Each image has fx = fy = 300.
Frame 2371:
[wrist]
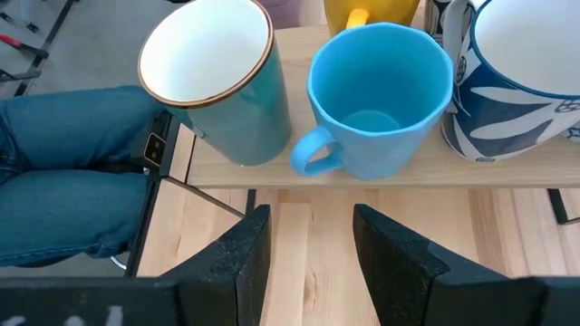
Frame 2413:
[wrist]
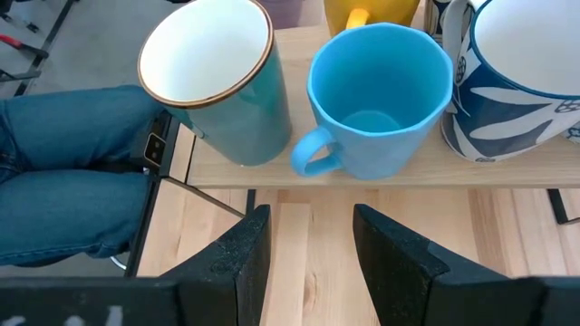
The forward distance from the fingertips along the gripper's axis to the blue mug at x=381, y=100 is 17.6 centimeters.
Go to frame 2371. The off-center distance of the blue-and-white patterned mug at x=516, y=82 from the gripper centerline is 11.0 centimeters right.
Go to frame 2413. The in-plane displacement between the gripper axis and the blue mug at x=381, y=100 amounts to 7.3 centimeters right and 1.6 centimeters up.
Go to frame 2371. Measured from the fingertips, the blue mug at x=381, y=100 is 19.2 centimeters away.
